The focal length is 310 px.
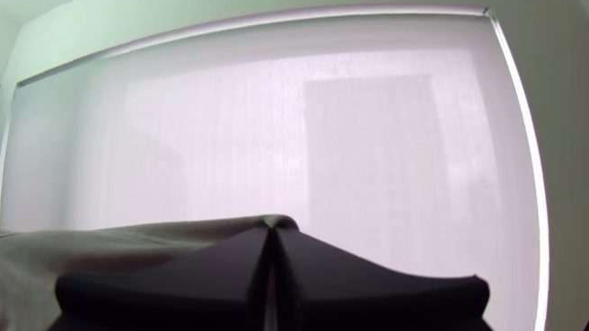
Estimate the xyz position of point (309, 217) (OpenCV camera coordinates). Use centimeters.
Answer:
(3.4, 11.8, 69.2)

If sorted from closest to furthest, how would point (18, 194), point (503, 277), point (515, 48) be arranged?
point (503, 277) → point (515, 48) → point (18, 194)

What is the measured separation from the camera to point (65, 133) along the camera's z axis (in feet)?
2.689

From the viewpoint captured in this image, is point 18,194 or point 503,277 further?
point 18,194

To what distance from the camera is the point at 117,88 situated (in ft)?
2.734

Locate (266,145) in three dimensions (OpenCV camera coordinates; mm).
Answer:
(-68, -47, 740)

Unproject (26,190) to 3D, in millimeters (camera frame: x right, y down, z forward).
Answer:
(-949, 105, 789)

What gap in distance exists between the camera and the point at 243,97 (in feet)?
2.545

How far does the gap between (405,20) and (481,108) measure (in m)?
0.335

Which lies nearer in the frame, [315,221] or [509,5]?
[315,221]

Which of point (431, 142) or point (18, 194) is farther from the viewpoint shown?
point (18, 194)

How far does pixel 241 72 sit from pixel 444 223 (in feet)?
2.122

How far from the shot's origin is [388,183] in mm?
692

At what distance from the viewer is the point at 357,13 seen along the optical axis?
799 millimetres

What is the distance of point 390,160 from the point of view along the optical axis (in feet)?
2.311

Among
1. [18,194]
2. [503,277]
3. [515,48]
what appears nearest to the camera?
[503,277]

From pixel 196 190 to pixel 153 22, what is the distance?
59.1 centimetres

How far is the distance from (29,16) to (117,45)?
926 mm

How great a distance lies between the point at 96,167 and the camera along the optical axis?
0.776 m

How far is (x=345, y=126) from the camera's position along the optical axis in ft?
2.404

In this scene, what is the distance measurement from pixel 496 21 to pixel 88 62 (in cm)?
139.6

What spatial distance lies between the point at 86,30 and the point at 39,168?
0.556m

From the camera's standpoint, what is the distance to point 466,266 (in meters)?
0.627
